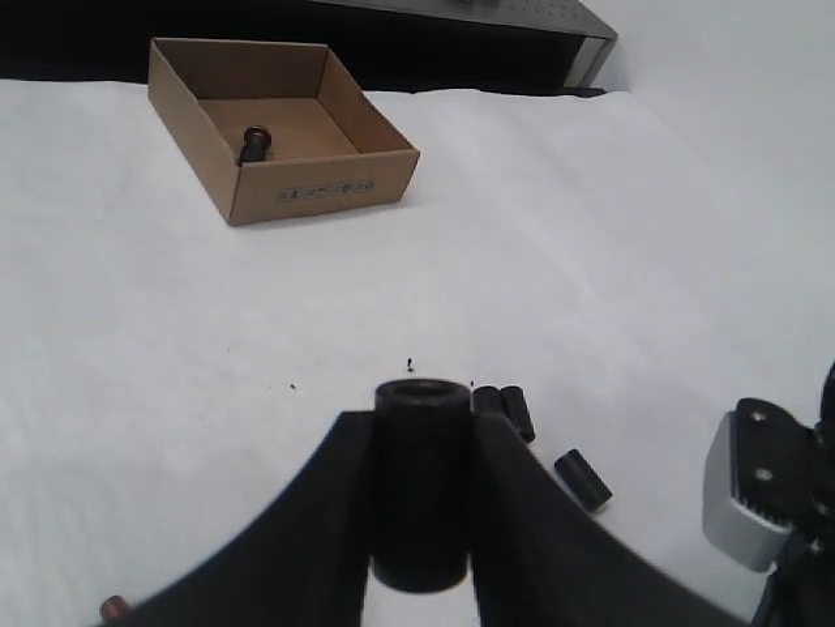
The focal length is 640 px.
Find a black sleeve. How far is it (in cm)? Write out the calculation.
Position in the image: (422, 495)
Edges: (418, 593), (424, 379)
Size in the image = sqrt((424 - 418)^2 + (593 - 379)^2) = 214 px
True size ≈ 3.5 cm
Distance from the camera = focal length * true size / size in the image = 640 * 3.5 / 214 = 10.5 cm
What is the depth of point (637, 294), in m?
0.554
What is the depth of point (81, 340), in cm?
33.2
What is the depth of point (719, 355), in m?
0.533
